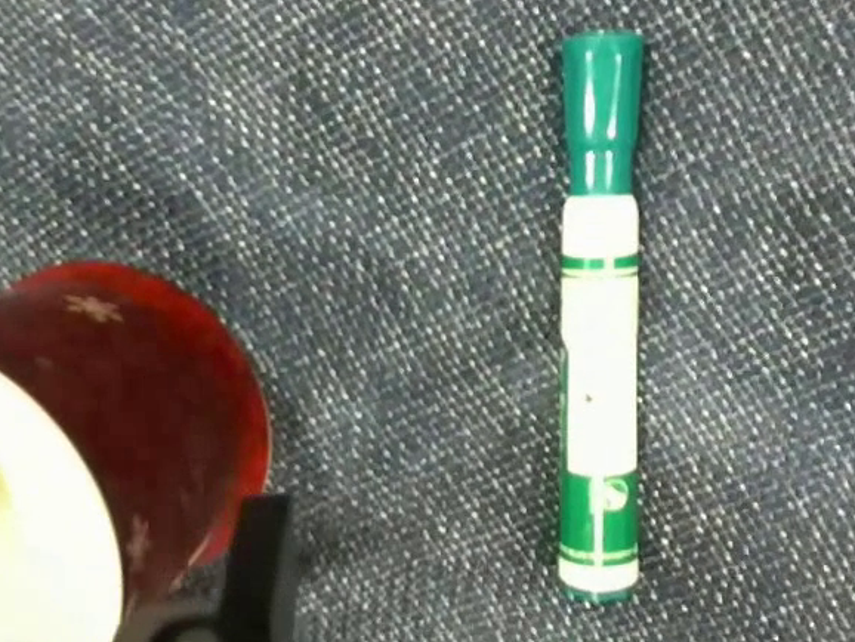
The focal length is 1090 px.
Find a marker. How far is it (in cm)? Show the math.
Pixel: (601, 338)
Edge pixels: (597, 602), (602, 31)
Size in the image = √((602 − 597)² + (602 − 31)²) = 571 px
Real size ≈ 13.3 cm
Distance = focal length × real size ÷ size in the image = 1090 × 13.3 ÷ 571 = 25.4 cm
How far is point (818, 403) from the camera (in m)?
0.253
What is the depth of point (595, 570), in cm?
26.2
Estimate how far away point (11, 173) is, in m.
0.278
